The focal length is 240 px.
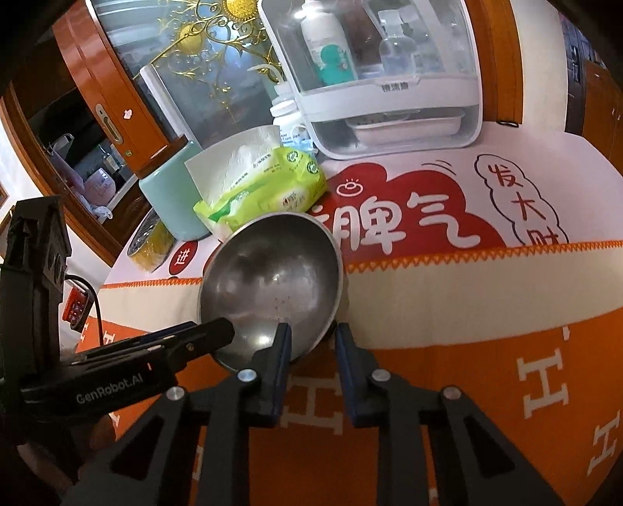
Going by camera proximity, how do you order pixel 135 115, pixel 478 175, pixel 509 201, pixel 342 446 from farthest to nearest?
pixel 135 115
pixel 478 175
pixel 509 201
pixel 342 446

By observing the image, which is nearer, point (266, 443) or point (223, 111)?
point (266, 443)

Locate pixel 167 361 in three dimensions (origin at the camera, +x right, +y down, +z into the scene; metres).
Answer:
(-0.065, 0.041, 0.086)

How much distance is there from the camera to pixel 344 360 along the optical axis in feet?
0.304

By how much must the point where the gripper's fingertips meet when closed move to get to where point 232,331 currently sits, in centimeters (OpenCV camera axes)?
(-5.3, 0.5, 1.5)

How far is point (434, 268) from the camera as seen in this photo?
0.177 metres

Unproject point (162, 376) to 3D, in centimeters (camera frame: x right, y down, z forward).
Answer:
(-6.5, 4.8, 8.1)

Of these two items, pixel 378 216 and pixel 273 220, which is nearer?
pixel 273 220

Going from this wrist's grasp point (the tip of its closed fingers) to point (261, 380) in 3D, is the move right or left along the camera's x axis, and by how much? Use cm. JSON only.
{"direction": "left", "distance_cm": 2.0}

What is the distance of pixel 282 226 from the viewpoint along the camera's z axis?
0.172 meters

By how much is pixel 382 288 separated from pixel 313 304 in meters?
0.060

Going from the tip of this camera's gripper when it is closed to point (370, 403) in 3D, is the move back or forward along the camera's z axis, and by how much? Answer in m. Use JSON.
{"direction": "back", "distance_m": 0.061}

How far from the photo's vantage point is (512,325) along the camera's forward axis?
0.125m

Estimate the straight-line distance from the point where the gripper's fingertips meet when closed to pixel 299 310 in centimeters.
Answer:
3.9

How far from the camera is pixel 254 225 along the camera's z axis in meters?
0.174

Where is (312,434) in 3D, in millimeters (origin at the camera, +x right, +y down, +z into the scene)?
(0, 112, 131)

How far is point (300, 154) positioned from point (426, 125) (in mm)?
174

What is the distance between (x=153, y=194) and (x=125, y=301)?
0.190m

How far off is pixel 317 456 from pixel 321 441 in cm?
1.2

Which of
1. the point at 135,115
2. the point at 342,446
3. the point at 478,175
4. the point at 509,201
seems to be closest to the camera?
the point at 342,446

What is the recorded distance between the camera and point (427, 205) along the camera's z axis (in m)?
0.220

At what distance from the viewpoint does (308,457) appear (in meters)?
0.122

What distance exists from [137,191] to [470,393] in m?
1.616

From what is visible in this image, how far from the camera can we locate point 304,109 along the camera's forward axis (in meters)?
0.255

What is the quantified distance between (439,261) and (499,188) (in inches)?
5.55

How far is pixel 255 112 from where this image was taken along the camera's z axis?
0.411 m

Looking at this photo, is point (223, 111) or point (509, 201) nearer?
point (509, 201)
